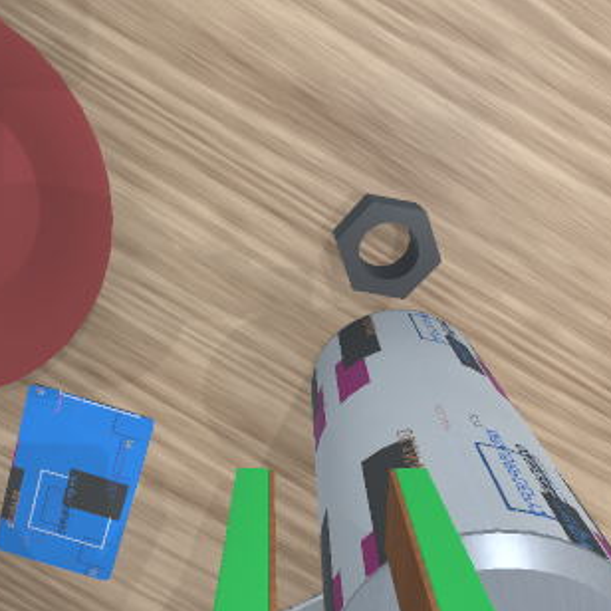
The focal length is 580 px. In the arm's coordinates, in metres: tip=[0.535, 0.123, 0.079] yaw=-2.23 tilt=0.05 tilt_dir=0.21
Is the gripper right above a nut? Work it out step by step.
Nut: at (393, 272)
Going straight down, the gripper lands at: (310, 277)
Offset right in the image ≈ 0.030 m
Offset up in the image ≈ 0.005 m
Image right, in the arm's axes = (cos(yaw), sin(yaw)) = (cos(-2.23), sin(-2.23)) = (-0.612, -0.790)
Image up, in the arm's axes = (-sin(yaw), cos(yaw)) = (0.790, -0.612)
Move = offset right × image right + offset up × image up = 0.030 × (-0.612, -0.790) + 0.005 × (0.790, -0.612) = (-0.014, -0.027) m
Target = tip + move = (0.535, 0.123) + (-0.014, -0.027) = (0.521, 0.096) m
Length of the move = √((-0.014)² + (-0.027)²) = 0.030 m
Lined up (within 0.02 m)? 0.030 ≥ 0.02, so no
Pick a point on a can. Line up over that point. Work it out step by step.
Can: at (477, 463)
Going straight down, the gripper lands at: (310, 277)
Offset right in the image ≈ 0.034 m
Offset up in the image ≈ -0.011 m
Image right, in the arm's axes = (cos(yaw), sin(yaw)) = (cos(-2.23), sin(-2.23)) = (-0.612, -0.790)
Image up, in the arm's axes = (-sin(yaw), cos(yaw)) = (0.790, -0.612)
Move = offset right × image right + offset up × image up = 0.034 × (-0.612, -0.790) + (-0.011) × (0.790, -0.612) = (-0.029, -0.020) m
Target = tip + move = (0.535, 0.123) + (-0.029, -0.020) = (0.506, 0.103) m
Length of the move = √((-0.029)² + (-0.020)²) = 0.035 m
Lined up already (within 0.02 m)? 0.035 ≥ 0.02, so no
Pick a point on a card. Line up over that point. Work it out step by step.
Card: at (72, 481)
Going straight down, the gripper lands at: (310, 277)
Offset right in the image ≈ -0.101 m
Offset up in the image ≈ -0.091 m
Image right, in the arm's axes = (cos(yaw), sin(yaw)) = (cos(-2.23), sin(-2.23)) = (-0.612, -0.790)
Image up, in the arm's axes = (-sin(yaw), cos(yaw)) = (0.790, -0.612)
Move = offset right × image right + offset up × image up = -0.101 × (-0.612, -0.790) + (-0.091) × (0.790, -0.612) = (-0.010, 0.135) m
Target = tip + move = (0.535, 0.123) + (-0.010, 0.135) = (0.525, 0.258) m
Length of the move = √((-0.010)² + 0.135²) = 0.135 m
Lined up already (within 0.02 m)? 0.135 ≥ 0.02, so no
